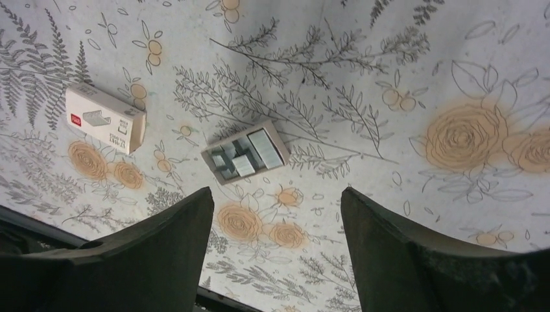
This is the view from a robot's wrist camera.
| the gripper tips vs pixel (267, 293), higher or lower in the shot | higher |
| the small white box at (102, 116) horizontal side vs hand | left |
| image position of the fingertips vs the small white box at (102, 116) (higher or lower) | lower |
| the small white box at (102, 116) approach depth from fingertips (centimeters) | 6.9 |
